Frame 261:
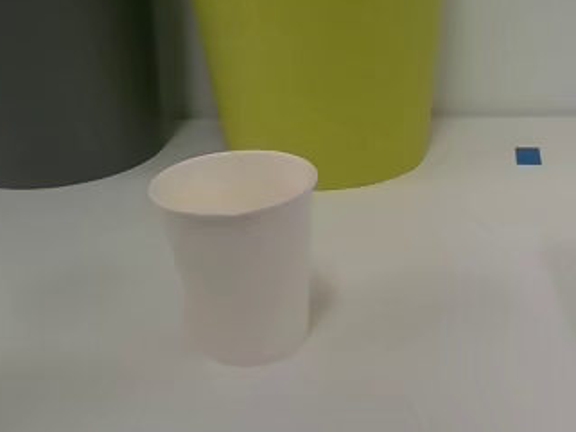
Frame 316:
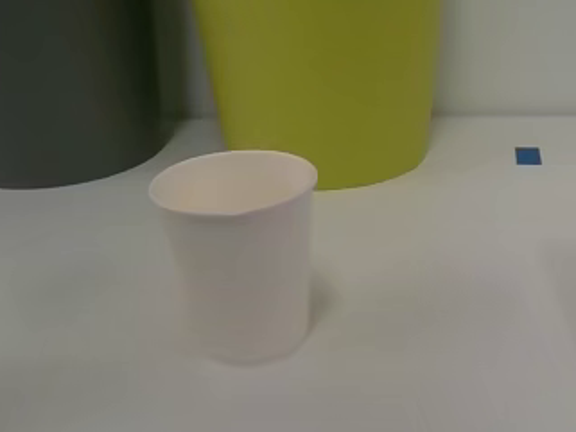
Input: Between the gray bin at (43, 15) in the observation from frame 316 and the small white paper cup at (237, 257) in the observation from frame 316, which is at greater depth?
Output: the gray bin
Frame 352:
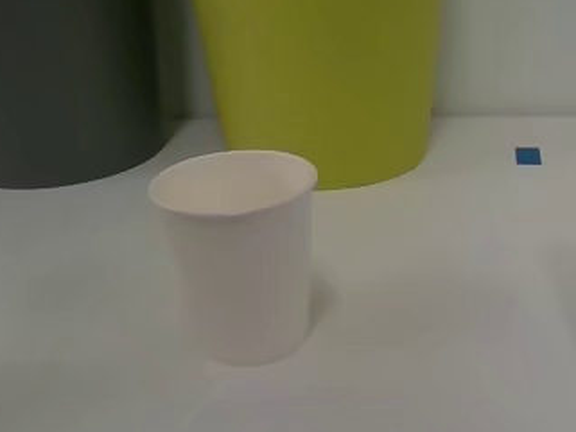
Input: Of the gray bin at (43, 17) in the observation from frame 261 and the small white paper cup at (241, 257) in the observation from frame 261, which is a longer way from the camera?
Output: the gray bin
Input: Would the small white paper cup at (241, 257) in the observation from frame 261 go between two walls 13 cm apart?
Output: yep
